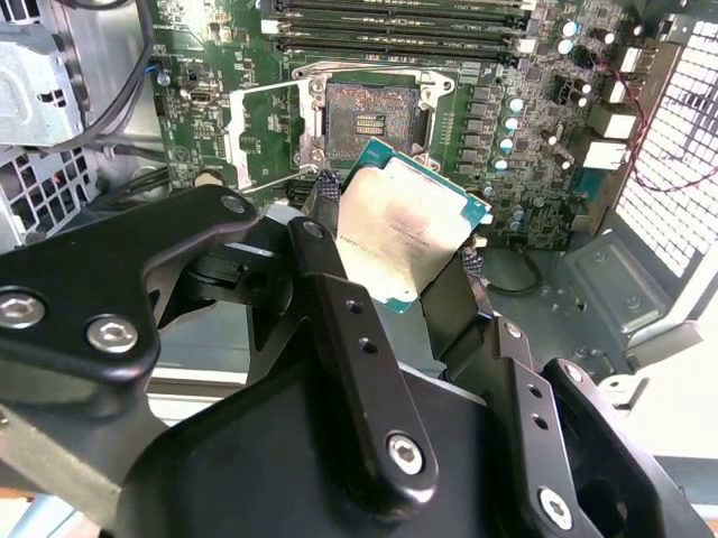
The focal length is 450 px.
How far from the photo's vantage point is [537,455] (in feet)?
0.245

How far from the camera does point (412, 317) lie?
284mm

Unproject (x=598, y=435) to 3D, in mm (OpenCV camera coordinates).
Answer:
(52, 36, 95)

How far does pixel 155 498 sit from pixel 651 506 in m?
0.084

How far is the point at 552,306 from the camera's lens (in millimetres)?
296

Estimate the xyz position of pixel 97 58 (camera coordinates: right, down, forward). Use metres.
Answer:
(-0.172, -0.137, 0.290)

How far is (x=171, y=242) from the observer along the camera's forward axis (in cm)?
8.3

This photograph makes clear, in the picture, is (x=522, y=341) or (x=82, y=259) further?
(x=522, y=341)

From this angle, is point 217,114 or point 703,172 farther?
point 217,114

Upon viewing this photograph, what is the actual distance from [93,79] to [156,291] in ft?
0.944

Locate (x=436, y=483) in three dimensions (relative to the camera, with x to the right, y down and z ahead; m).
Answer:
(0.011, 0.030, 0.062)

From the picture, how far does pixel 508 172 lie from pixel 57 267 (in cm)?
29.9

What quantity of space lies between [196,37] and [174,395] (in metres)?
0.211

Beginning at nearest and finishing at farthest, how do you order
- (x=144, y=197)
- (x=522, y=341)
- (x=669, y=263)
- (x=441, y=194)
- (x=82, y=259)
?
(x=82, y=259) < (x=522, y=341) < (x=441, y=194) < (x=669, y=263) < (x=144, y=197)

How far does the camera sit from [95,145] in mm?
319

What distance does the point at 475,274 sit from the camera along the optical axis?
0.460 feet

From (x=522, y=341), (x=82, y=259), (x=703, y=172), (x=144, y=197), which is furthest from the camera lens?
(x=144, y=197)

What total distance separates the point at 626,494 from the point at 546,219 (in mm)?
279

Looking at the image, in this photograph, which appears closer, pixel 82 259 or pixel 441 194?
pixel 82 259

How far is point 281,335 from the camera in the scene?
0.095 meters

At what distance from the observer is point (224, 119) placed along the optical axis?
0.298m

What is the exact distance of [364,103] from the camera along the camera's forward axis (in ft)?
0.942

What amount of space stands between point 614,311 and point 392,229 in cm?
17.1
